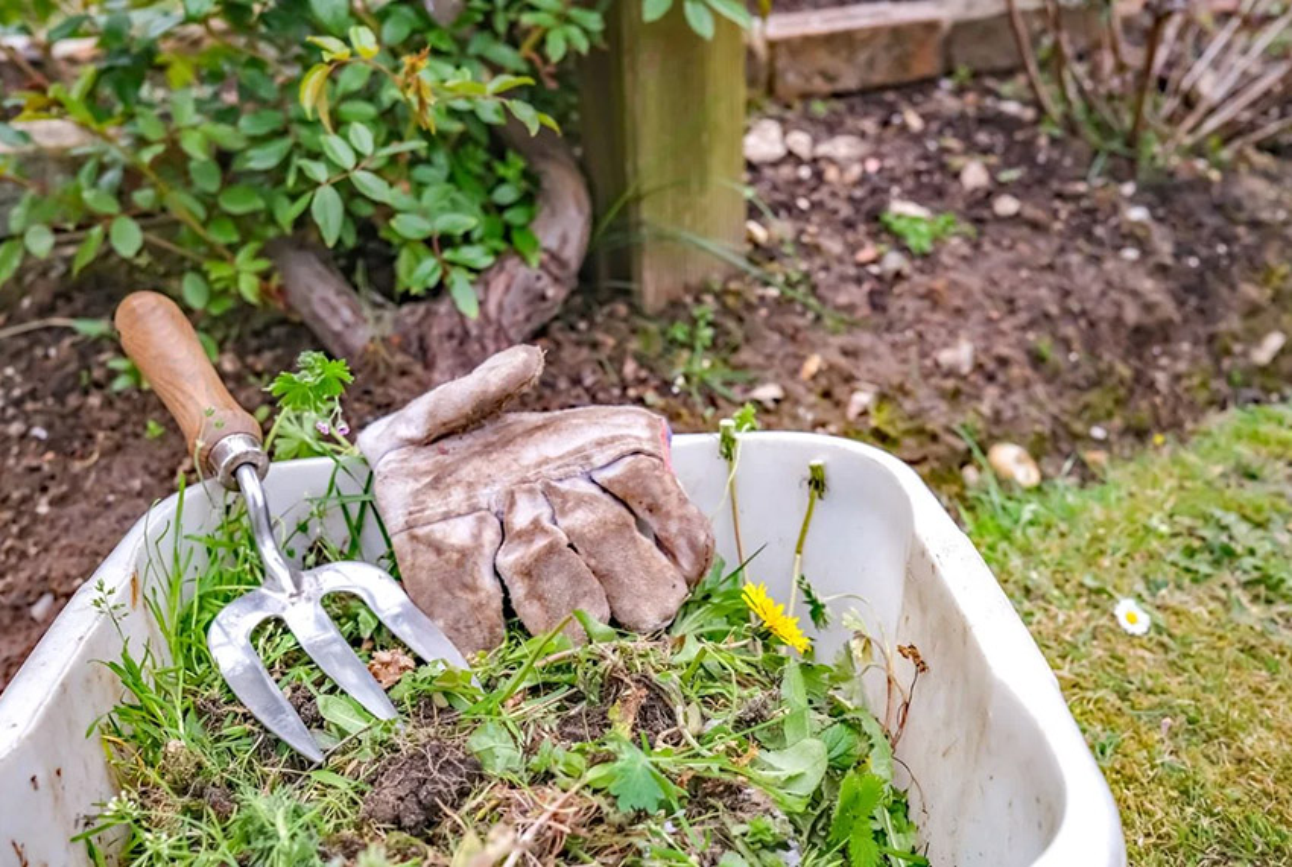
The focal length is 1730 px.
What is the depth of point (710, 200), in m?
1.22
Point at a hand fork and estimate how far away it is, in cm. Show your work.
Position in the image: (280, 584)
Edges: (139, 292), (380, 717)
Size in pixels = sqrt((380 - 139)^2 + (717 - 292)^2) = 489 px
Physical size ≈ 24.3 cm
Depth = focal length * physical size / size in pixels = 1730 * 24.3 / 489 = 86.0 cm
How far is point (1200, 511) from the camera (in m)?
1.14
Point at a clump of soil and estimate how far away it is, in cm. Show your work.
Position in the image: (421, 785)
Edges: (364, 814), (476, 759)
Size in pixels = sqrt((476 - 364)^2 + (814 - 759)^2) = 125 px
Physical size ≈ 5.5 cm
Depth = focal length * physical size / size in pixels = 1730 * 5.5 / 125 = 76.1 cm
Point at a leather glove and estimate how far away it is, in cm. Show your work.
Position in the image: (532, 507)
Edges: (359, 446), (709, 565)
Size in pixels = sqrt((709 - 359)^2 + (565 - 446)^2) = 370 px
Physical size ≈ 18.5 cm
Depth = focal length * physical size / size in pixels = 1730 * 18.5 / 370 = 86.5 cm
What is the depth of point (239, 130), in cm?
104.5
